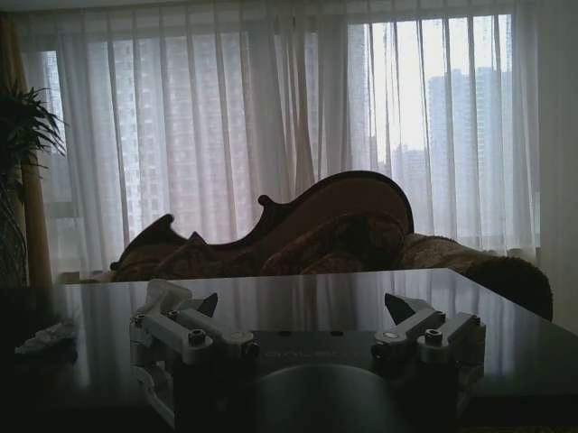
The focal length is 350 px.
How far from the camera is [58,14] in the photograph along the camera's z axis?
8.083ft

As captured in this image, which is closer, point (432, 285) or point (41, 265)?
point (432, 285)

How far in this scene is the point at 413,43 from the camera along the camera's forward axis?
8.039 feet

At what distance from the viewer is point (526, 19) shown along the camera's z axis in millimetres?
2414

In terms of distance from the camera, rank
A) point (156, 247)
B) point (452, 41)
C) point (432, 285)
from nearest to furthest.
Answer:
point (432, 285) → point (156, 247) → point (452, 41)

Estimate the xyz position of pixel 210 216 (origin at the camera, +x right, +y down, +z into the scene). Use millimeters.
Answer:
(-538, -21, 2542)

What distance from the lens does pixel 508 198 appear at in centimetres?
251.9

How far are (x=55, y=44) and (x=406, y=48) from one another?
98.29 inches

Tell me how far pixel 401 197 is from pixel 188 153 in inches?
58.99

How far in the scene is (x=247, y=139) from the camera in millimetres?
2496

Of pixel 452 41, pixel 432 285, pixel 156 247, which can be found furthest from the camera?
pixel 452 41

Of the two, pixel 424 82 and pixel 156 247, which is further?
pixel 424 82

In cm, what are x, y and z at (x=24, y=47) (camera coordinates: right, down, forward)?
(-185.2, -122.1, 247.8)

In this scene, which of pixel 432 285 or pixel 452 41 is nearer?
pixel 432 285

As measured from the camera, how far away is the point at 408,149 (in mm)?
2498

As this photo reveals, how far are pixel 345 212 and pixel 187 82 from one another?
1.53 metres

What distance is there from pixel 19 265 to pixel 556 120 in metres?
3.01

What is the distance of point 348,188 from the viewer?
1864 millimetres

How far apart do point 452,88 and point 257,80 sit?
1368 mm

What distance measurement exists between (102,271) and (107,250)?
0.515 ft

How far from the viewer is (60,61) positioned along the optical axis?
2.50m

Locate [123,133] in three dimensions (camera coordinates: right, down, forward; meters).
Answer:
(-1.164, -0.611, 2.513)

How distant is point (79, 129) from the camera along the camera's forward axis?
252.4cm
